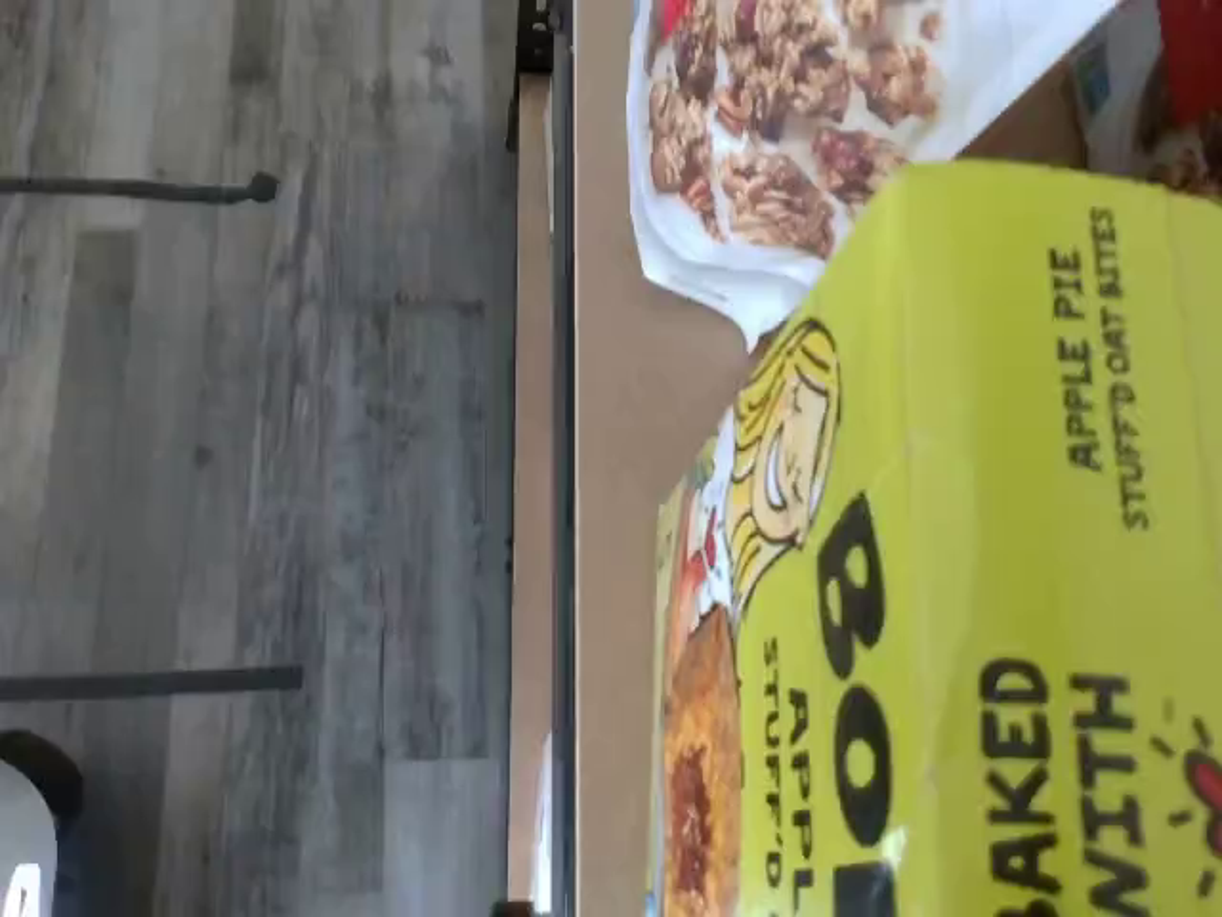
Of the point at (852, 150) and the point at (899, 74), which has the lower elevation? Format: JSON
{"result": "point at (852, 150)"}
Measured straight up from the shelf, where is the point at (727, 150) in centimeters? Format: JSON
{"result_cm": 6.1}
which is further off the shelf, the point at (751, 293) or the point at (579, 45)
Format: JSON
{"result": "point at (751, 293)"}
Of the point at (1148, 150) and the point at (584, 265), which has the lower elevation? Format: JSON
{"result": "point at (584, 265)"}
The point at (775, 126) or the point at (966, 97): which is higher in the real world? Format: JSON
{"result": "point at (966, 97)"}
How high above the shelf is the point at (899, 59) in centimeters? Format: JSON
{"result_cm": 11.0}
